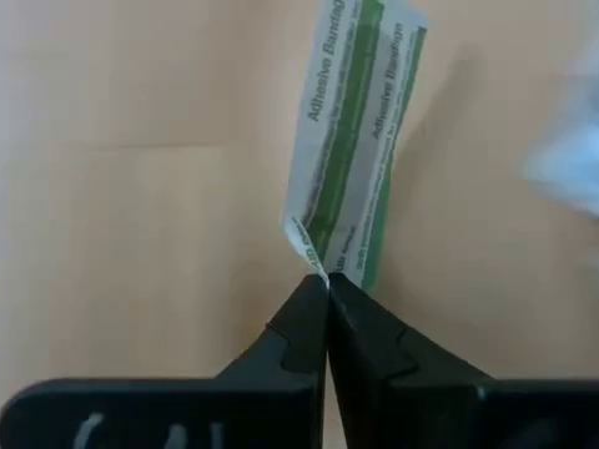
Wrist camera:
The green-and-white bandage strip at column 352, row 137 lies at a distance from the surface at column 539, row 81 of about 5 cm.
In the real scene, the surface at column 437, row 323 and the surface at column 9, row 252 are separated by 11 cm, point to point.
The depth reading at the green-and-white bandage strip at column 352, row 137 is 10 cm.
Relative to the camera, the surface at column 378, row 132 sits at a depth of 10 cm.
